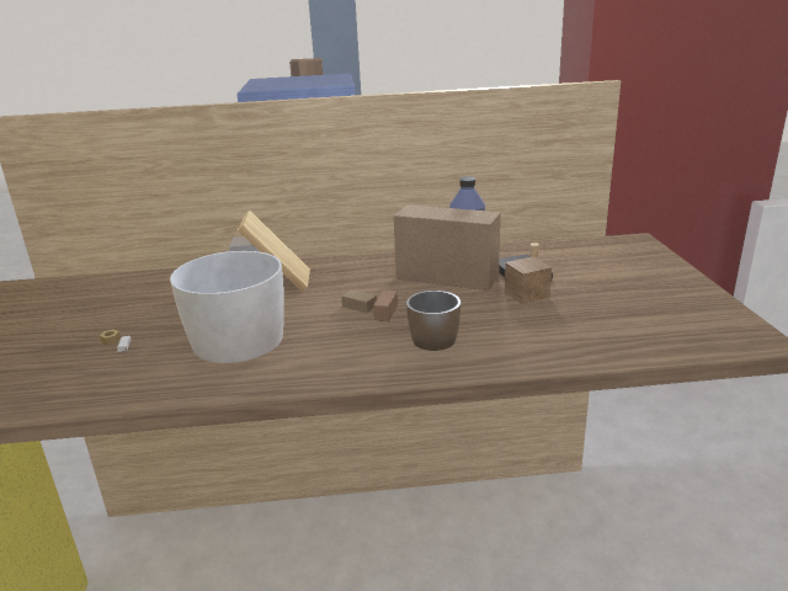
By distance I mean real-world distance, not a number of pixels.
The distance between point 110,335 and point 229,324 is 26.5 cm.
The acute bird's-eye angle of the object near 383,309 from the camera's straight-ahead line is 15 deg.
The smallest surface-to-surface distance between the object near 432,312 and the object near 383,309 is 6.0 cm.
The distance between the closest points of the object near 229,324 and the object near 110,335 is 12.8 cm.
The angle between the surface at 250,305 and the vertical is 3 deg.
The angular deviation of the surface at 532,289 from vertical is 0 deg.
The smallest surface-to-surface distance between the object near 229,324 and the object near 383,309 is 15.0 cm.
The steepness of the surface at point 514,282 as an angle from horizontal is 90 deg.
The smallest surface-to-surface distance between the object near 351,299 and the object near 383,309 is 1.0 cm.
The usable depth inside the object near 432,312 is 6.3 cm.
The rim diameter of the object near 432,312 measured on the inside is 7.7 cm.
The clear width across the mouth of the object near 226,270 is 16.4 cm.
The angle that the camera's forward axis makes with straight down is 65 deg.
